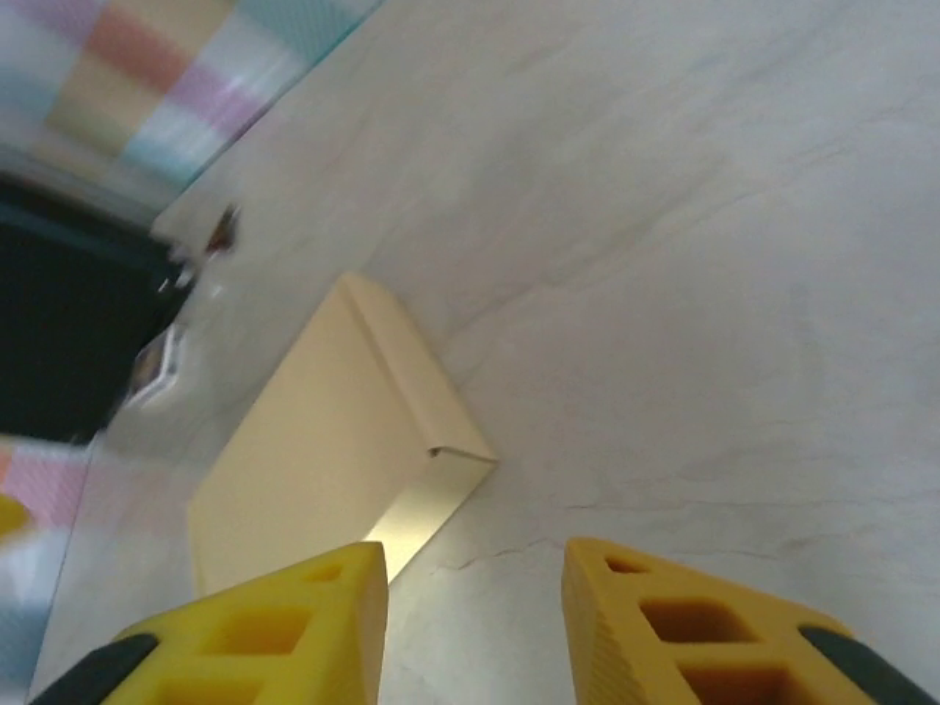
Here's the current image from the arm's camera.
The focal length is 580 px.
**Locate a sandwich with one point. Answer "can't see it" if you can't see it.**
can't see it

